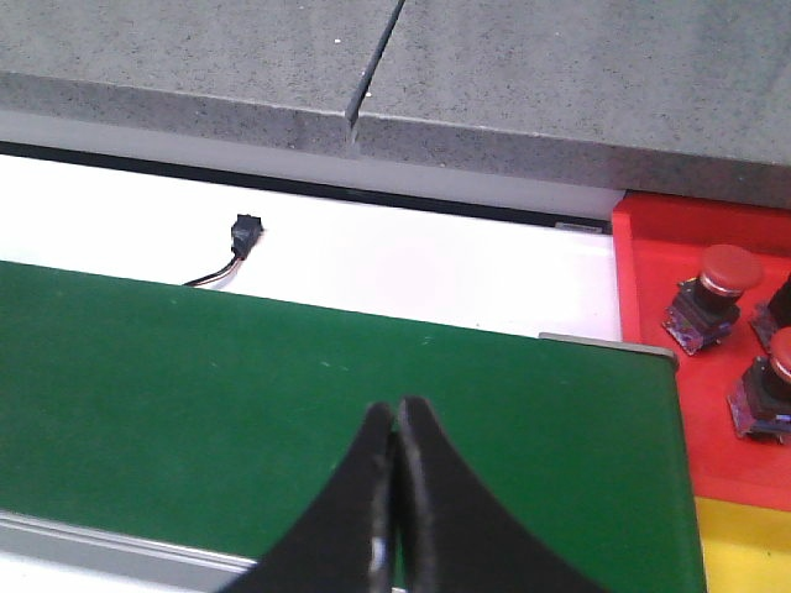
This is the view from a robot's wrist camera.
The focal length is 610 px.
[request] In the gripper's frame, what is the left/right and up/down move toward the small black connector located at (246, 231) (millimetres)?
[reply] 124 millimetres to the left; 64 millimetres down.
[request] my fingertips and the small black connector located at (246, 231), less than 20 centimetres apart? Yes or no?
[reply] No.
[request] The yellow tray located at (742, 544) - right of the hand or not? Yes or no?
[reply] Yes.
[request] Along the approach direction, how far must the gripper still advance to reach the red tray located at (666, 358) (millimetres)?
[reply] Roughly 213 millimetres.
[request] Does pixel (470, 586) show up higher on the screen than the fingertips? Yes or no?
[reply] No.
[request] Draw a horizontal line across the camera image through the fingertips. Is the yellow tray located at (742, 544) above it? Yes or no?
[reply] No.
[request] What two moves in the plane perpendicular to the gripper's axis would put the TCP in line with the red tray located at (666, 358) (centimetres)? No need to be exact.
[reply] 15 centimetres to the right; 9 centimetres down.
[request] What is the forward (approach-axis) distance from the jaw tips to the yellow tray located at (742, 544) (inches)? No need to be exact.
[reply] Roughly 7 inches.
